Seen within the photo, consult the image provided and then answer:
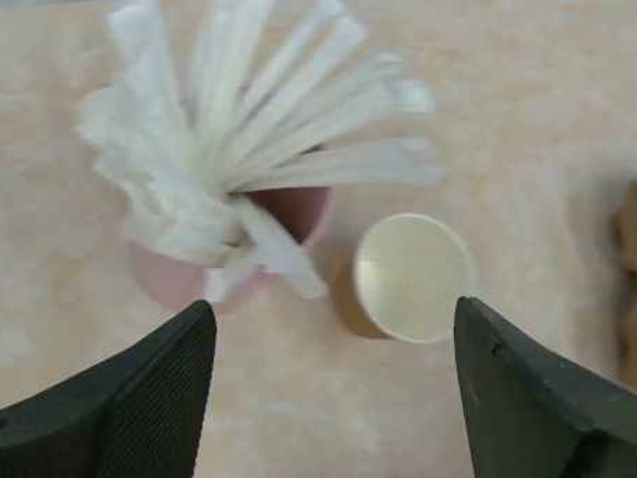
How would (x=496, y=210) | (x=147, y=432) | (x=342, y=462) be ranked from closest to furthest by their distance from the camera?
1. (x=147, y=432)
2. (x=342, y=462)
3. (x=496, y=210)

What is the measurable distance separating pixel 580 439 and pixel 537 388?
0.052ft

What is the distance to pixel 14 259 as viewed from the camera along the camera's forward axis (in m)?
0.42

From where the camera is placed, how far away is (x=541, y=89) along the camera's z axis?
602 millimetres

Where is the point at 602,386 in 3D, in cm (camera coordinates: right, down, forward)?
(4.4, 2.3, 9.0)

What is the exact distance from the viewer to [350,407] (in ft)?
1.51

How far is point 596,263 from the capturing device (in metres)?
0.56

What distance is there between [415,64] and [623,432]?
53.2 centimetres

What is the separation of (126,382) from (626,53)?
0.71 m

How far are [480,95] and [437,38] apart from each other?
0.228ft

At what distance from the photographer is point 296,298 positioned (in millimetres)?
469

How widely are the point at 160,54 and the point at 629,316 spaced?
1.500 ft

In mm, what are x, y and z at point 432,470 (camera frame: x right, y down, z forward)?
(89, 180, 465)

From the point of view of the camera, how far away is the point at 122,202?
448 millimetres

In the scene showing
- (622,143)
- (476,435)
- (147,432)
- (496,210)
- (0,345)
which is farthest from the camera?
(622,143)

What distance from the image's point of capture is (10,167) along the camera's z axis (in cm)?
43.1

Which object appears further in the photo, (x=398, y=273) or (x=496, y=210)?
(x=496, y=210)

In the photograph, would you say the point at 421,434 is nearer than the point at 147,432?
No

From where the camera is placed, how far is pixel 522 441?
9.5 cm

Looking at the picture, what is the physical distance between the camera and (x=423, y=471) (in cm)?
46.3

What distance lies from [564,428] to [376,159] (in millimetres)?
220

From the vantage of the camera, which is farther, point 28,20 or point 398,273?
point 28,20

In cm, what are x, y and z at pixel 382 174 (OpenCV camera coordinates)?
(3.1, -3.1, 28.6)
